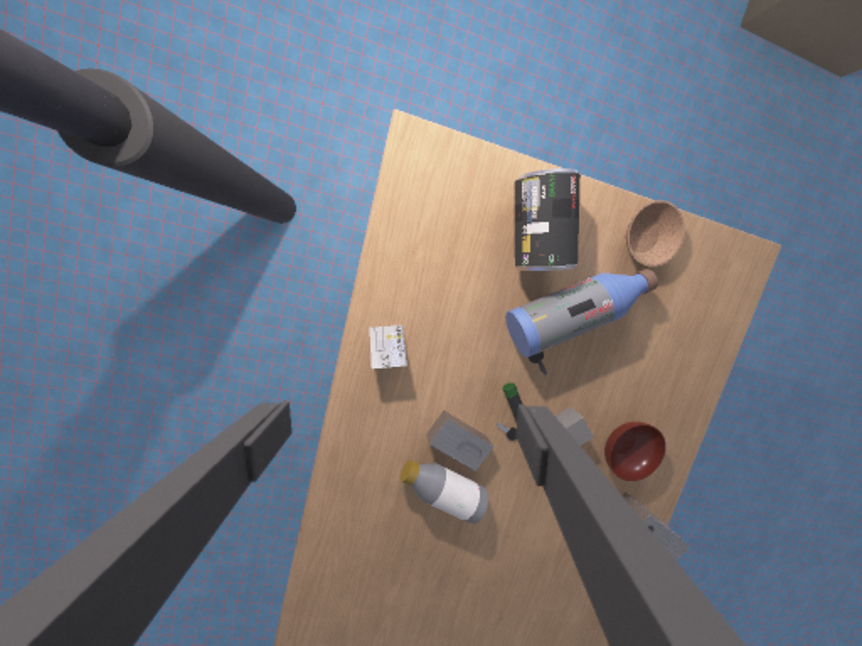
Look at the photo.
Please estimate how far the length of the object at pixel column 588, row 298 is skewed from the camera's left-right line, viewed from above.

Approximately 20°.

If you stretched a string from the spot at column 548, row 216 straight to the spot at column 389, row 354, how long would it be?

Approximately 0.245 metres.

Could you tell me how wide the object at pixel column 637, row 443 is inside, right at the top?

Approximately 0.090 metres.

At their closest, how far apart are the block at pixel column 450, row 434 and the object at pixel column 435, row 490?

Approximately 0.018 metres.

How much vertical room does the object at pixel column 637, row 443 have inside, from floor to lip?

Approximately 0.032 metres.

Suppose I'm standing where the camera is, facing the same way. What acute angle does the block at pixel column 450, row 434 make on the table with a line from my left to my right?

Approximately 36°.

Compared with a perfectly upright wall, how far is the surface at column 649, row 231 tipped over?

Approximately 89°.

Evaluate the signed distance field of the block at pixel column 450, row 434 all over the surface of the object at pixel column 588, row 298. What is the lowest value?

Approximately 0.127 metres.

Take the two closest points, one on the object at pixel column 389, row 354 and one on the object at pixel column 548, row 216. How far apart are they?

Approximately 0.162 metres.

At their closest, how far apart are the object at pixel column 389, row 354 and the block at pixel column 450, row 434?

Approximately 0.098 metres.

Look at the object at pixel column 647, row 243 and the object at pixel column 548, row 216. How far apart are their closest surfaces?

Approximately 0.083 metres.

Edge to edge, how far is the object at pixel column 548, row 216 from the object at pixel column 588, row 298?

Approximately 0.026 metres.

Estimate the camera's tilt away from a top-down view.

Approximately 14°.

